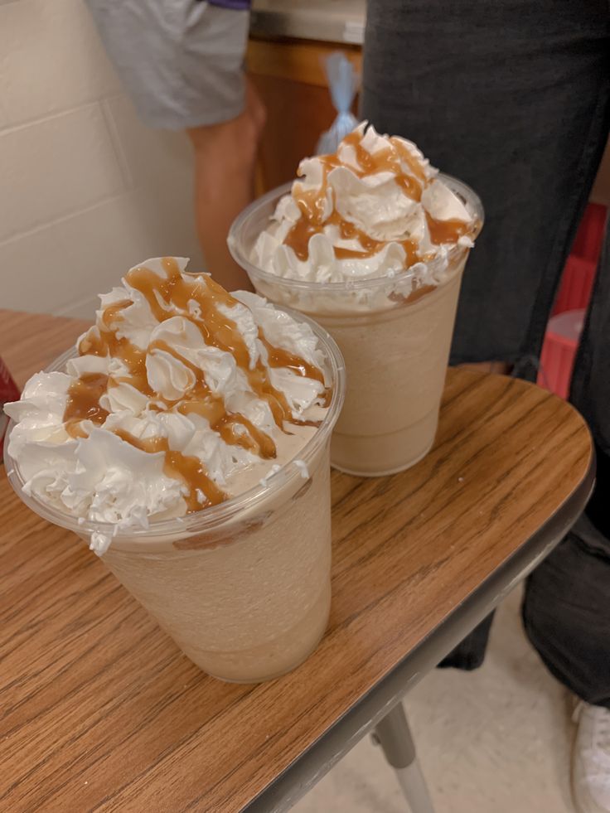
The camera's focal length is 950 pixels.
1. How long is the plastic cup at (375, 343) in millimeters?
125 mm.
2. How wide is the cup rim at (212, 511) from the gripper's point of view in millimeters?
96 mm.
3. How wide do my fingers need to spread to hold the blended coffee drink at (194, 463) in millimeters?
105 mm.
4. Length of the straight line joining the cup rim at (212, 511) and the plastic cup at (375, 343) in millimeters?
119 mm.
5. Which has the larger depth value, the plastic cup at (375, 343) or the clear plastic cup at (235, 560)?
The plastic cup.
